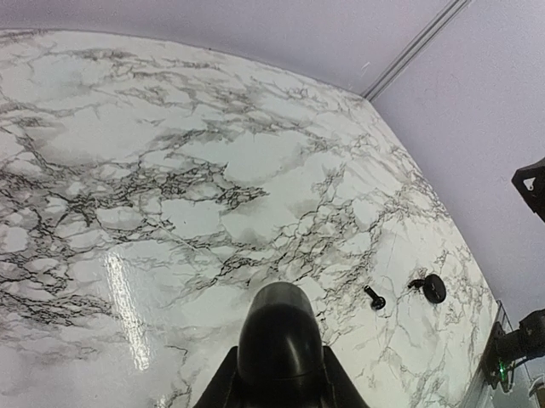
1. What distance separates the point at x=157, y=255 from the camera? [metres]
0.213
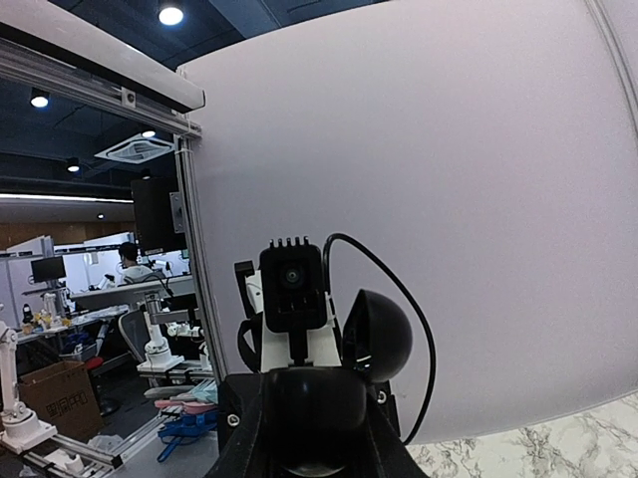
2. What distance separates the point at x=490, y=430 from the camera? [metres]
0.602
